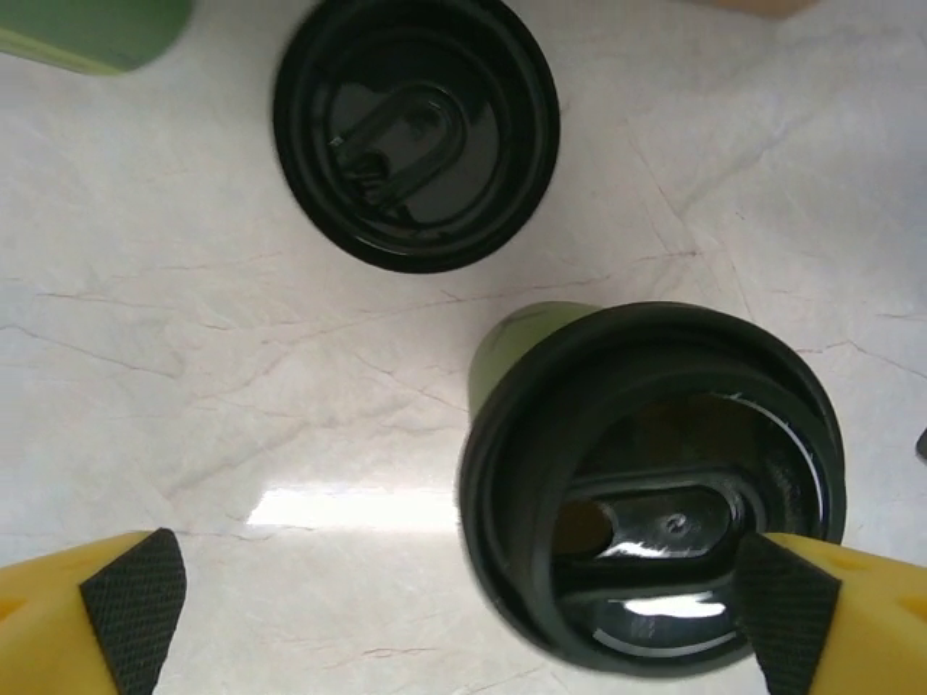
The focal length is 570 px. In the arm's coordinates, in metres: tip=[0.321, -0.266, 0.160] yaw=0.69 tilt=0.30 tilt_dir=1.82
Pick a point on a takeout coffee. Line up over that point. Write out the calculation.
Takeout coffee: at (652, 507)
Where the gripper would land: (411, 375)
Gap right in the picture ≈ 0.043 m
Gap up in the picture ≈ -0.002 m
Picture right, in the arm's axes = (cos(yaw), sin(yaw)) = (cos(0.69), sin(0.69)) = (0.771, 0.637)
Picture up, in the arm's axes = (-sin(yaw), cos(yaw)) = (-0.637, 0.771)
Move = gap right · picture right + gap up · picture up = 0.043 · (0.771, 0.637) + (-0.002) · (-0.637, 0.771) = (0.034, 0.026) m
New position = tip + move = (0.321, -0.266) + (0.034, 0.026) = (0.355, -0.240) m
Distance to move = √(0.034² + 0.026²) = 0.043 m
Lined up before moving (within 0.02 m)? 0.043 ≥ 0.02, so no
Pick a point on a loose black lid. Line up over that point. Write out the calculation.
Loose black lid: at (416, 131)
Where the gripper would land: (411, 375)
Gap right in the picture ≈ 0.001 m
Gap up in the picture ≈ 0.090 m
Picture right, in the arm's axes = (cos(yaw), sin(yaw)) = (cos(0.69), sin(0.69)) = (0.771, 0.637)
Picture up, in the arm's axes = (-sin(yaw), cos(yaw)) = (-0.637, 0.771)
Move = gap right · picture right + gap up · picture up = 0.001 · (0.771, 0.637) + 0.090 · (-0.637, 0.771) = (-0.057, 0.070) m
New position = tip + move = (0.321, -0.266) + (-0.057, 0.070) = (0.264, -0.196) m
Distance to move = √((-0.057)² + 0.070²) = 0.090 m
Lined up before moving (within 0.02 m)? 0.090 ≥ 0.02, so no
